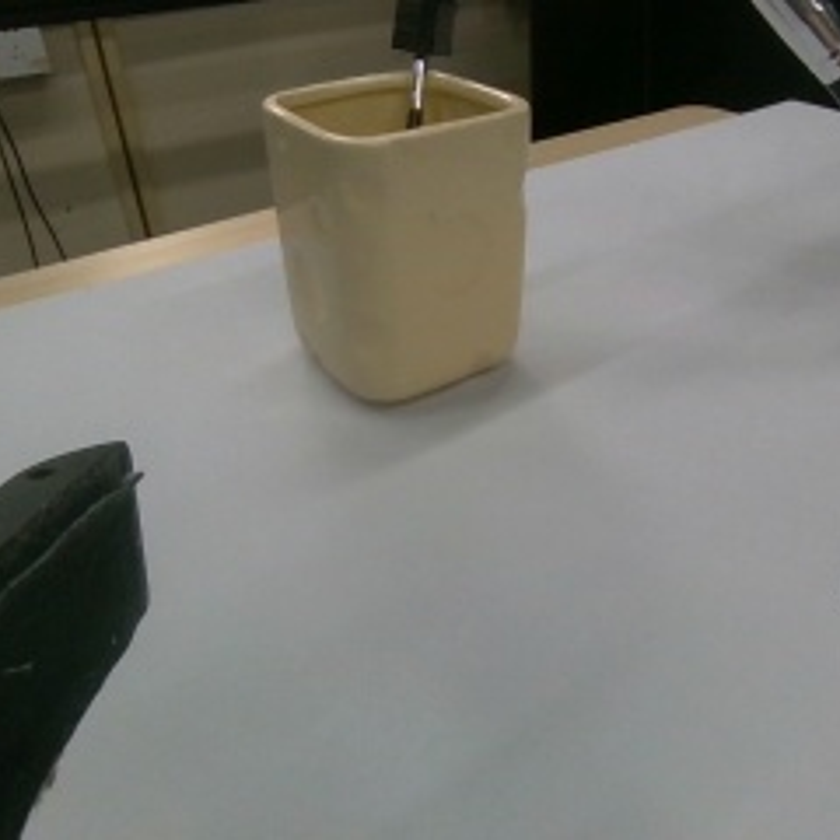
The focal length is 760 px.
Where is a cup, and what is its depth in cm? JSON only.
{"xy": [400, 222], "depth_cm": 25.9}
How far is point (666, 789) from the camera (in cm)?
18.1
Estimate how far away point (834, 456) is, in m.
0.278
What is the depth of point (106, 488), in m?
0.083
